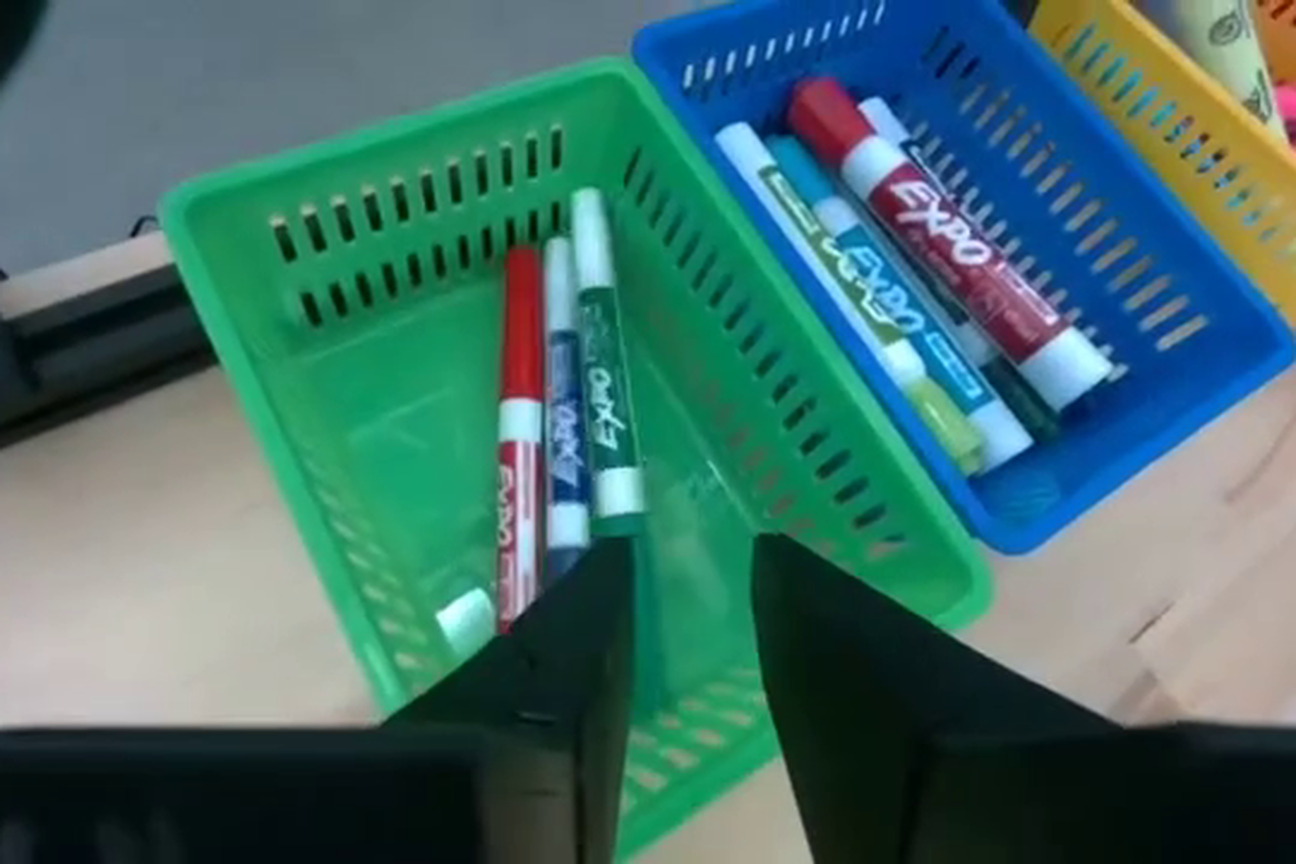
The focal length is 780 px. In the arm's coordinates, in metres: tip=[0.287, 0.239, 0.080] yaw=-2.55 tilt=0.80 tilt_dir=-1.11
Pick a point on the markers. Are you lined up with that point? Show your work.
Markers: at (562, 394)
Going straight down, the gripper lands at: (622, 675)
Gap right in the image ≈ -0.018 m
Gap up in the image ≈ 0.066 m
Image right, in the arm's axes = (cos(yaw), sin(yaw)) = (cos(-2.55), sin(-2.55)) = (-0.830, -0.558)
Image up, in the arm's axes = (-sin(yaw), cos(yaw)) = (0.558, -0.830)
Move = gap right * image right + gap up * image up = -0.018 * (-0.830, -0.558) + 0.066 * (0.558, -0.830) = (0.052, -0.045) m
New position = tip + move = (0.287, 0.239) + (0.052, -0.045) = (0.339, 0.194) m
Length of the move = sqrt(0.052^2 + (-0.045)^2) = 0.069 m
Lined up (within 0.02 m)? 0.069 >= 0.02, so no
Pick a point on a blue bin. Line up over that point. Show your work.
Blue bin: at (1102, 313)
Going straight down, the gripper lands at: (622, 675)
Gap right in the image ≈ 0.138 m
Gap up in the image ≈ 0.100 m
Image right, in the arm's axes = (cos(yaw), sin(yaw)) = (cos(-2.55), sin(-2.55)) = (-0.830, -0.558)
Image up, in the arm's axes = (-sin(yaw), cos(yaw)) = (0.558, -0.830)
Move = gap right * image right + gap up * image up = 0.138 * (-0.830, -0.558) + 0.100 * (0.558, -0.830) = (-0.059, -0.160) m
New position = tip + move = (0.287, 0.239) + (-0.059, -0.160) = (0.228, 0.079) m
Length of the move = sqrt((-0.059)^2 + (-0.160)^2) = 0.171 m
Lined up already (within 0.02 m)? 0.171 >= 0.02, so no
